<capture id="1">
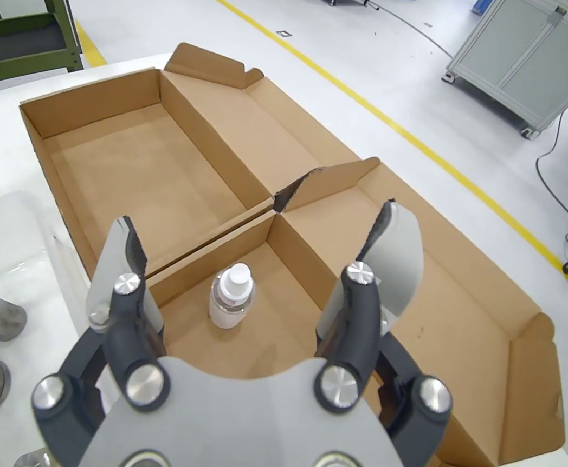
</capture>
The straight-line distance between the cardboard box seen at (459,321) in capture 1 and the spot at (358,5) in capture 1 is 359.7 cm.
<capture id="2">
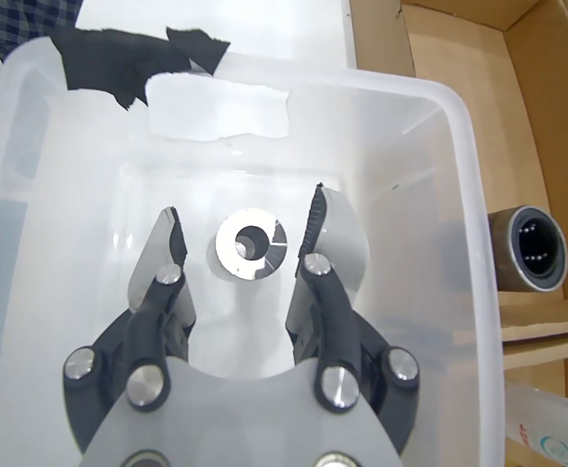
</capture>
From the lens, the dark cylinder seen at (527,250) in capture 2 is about 16.4 cm away.
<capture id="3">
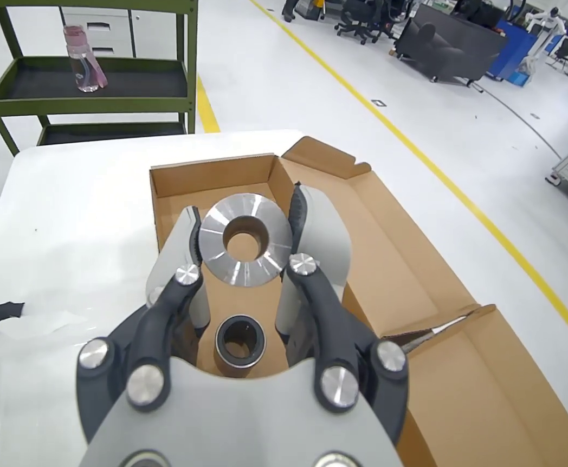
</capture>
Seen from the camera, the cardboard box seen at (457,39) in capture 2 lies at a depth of 26.1 cm.
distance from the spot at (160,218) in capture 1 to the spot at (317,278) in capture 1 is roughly 21.7 cm
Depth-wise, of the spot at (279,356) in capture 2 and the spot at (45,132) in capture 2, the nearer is the spot at (45,132) in capture 2.
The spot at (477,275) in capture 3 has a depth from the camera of 127.4 cm.
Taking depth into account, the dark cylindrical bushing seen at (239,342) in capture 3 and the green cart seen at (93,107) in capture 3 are 89.3 cm apart.
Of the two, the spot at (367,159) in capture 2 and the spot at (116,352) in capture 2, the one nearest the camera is the spot at (116,352) in capture 2.
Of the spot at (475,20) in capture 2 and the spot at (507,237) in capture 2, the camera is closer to the spot at (507,237) in capture 2.
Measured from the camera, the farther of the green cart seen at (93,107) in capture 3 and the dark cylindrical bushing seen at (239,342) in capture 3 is the green cart.
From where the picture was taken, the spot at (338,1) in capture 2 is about 23.5 cm away.
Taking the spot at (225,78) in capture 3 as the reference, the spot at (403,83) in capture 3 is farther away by 63.2 cm.
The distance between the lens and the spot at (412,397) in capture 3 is 28.0 cm.
